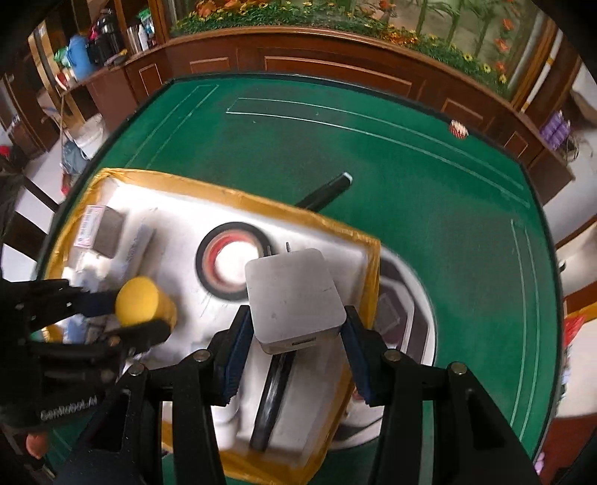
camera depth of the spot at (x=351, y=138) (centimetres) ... 26.7
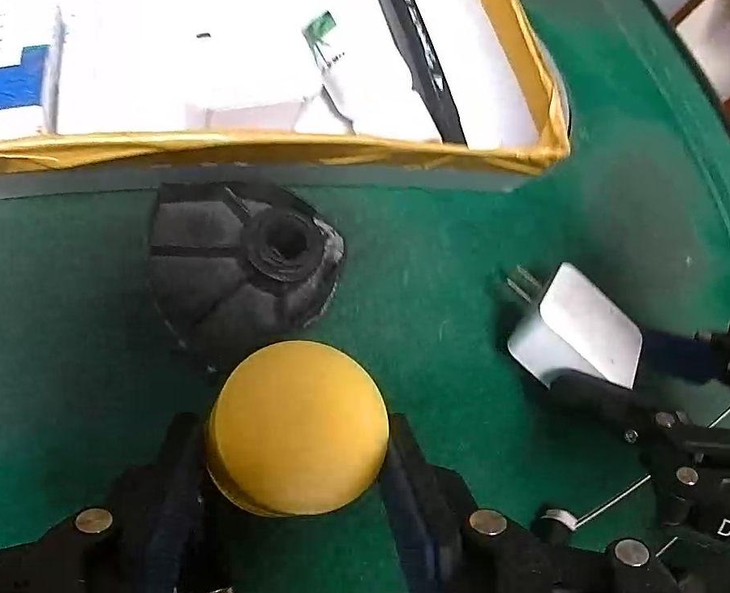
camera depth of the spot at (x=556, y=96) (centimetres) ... 19.6
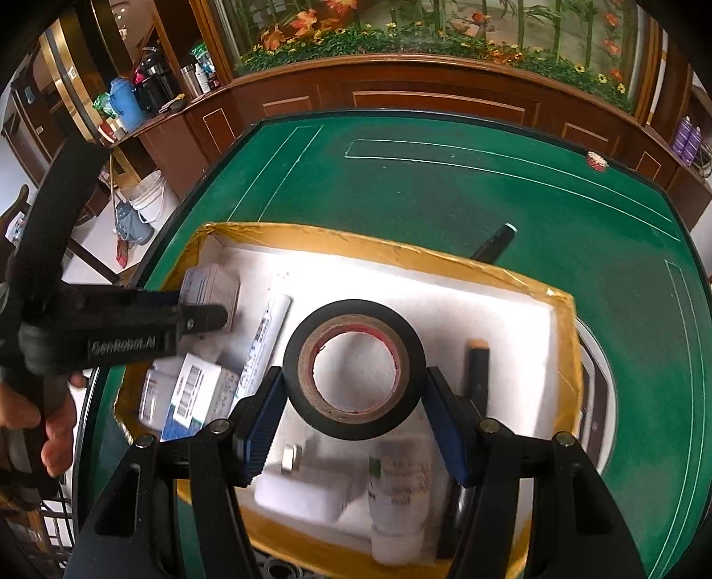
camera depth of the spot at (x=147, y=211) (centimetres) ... 131.7
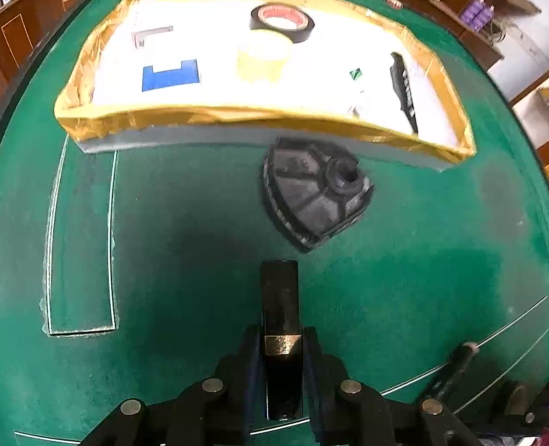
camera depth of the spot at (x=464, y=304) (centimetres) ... 16.6
